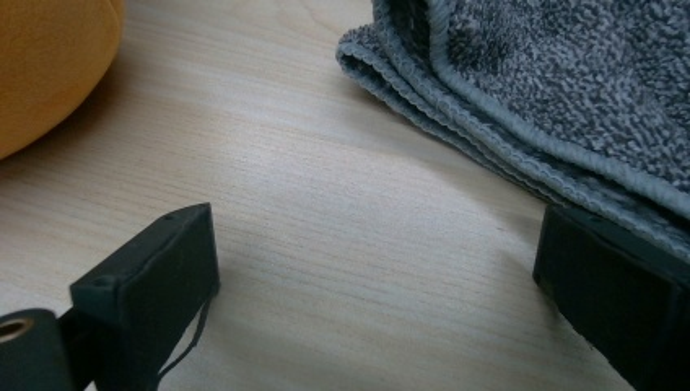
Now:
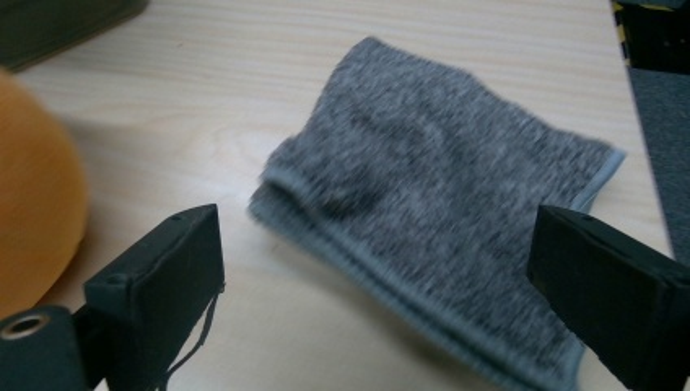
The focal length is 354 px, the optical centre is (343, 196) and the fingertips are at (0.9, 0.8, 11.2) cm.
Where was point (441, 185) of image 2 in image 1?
[606, 26]
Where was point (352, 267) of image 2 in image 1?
[482, 127]
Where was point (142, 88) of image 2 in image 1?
out of view
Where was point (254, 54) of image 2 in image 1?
out of view
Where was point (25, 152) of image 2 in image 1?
out of view
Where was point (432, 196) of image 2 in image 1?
[593, 38]
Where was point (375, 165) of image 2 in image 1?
[505, 7]
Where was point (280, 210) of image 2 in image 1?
[385, 48]
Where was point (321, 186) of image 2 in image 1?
[455, 3]
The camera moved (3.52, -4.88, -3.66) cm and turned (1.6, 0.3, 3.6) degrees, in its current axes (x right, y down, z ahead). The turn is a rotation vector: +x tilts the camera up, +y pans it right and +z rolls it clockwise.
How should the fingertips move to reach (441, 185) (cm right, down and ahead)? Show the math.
Match in image 1: (606, 26)
Lens distortion: small
With the camera's turn undone = (606, 26) rotated by (-1.6, -0.3, -3.6) degrees = (589, 23)
Disparity in y = 23 - 185 = -162 px
Pixels from centre = 23 - 196 = -173 px
Depth = (focal length · move down - pixels from centre · move ahead) / disparity = (354 · (-4.88) - (-173) · (-3.66)) / (-162) = (-1727.52 - 633.18) / (-162) = -2360.7 / (-162) = 14.6 cm
Right of the camera = (x - centre x) · depth / focal length = (441 - 343) · 14.6 / 354 = 4.0 cm
Down from the camera = (y - centre y) · depth / focal length = (185 - 196) · 14.6 / 354 = -0.5 cm
From the fingertips = (right, down, depth) - fingertips = (4.0, -0.5, 14.6) - (0.9, 0.8, 11.2) = (3.1, -1.3, 3.4) cm
Between the fingers? no
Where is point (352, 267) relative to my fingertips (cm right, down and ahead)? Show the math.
Match in image 1: (482, 127)
Lens distortion: small
With the camera's turn undone = (482, 127) rotated by (-1.6, -0.3, -3.6) degrees = (475, 129)
Disparity in y = 129 - 267 = -138 px
Pixels from centre = 129 - 196 = -67 px
Depth = (focal length · move down - pixels from centre · move ahead) / disparity = (354 · (-4.88) - (-67) · (-3.66)) / (-138) = (-1727.52 - 245.22) / (-138) = -1972.74 / (-138) = 14.3 cm
Right of the camera = (x - centre x) · depth / focal length = (352 - 343) · 14.3 / 354 = 0.4 cm
Down from the camera = (y - centre y) · depth / focal length = (267 - 196) · 14.3 / 354 = 2.9 cm
From the fingertips = (right, down, depth) - fingertips = (0.4, 2.9, 14.3) - (0.9, 0.8, 11.2) = (-0.5, 2.1, 3.1) cm
Between the fingers? no
